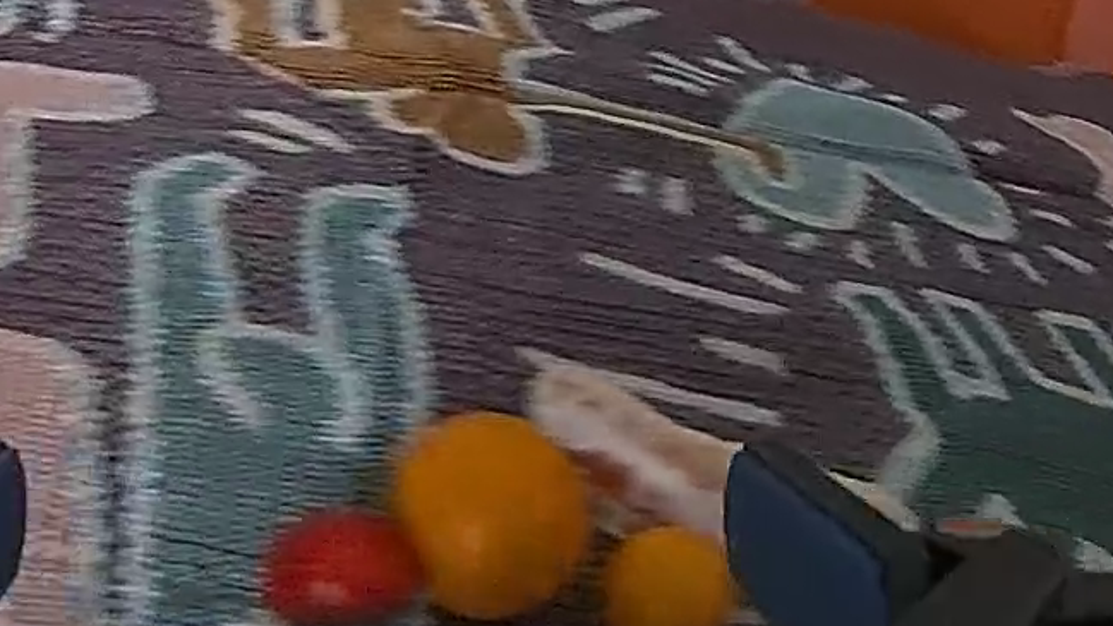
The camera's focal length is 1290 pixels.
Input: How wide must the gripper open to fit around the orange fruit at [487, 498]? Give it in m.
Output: 0.031 metres, roughly.
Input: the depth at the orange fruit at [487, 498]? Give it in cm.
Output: Around 20.8 centimetres.
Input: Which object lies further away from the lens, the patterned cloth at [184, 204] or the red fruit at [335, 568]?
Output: I'd go with the patterned cloth.
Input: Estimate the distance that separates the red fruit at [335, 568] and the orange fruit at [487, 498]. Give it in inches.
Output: About 1.1 inches apart.
